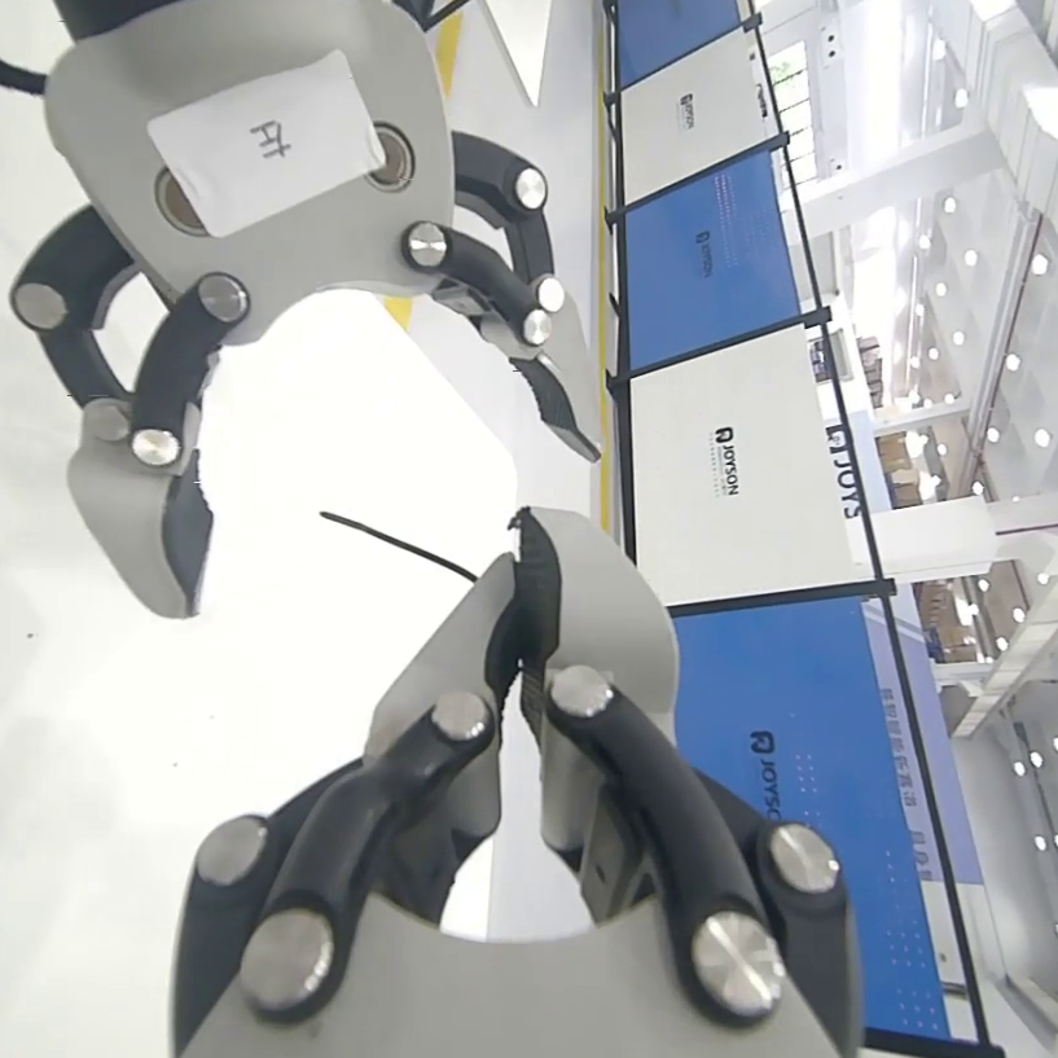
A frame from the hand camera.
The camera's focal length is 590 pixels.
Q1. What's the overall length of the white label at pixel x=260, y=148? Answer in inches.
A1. 1.6 in

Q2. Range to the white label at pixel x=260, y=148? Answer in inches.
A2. 4.4 in

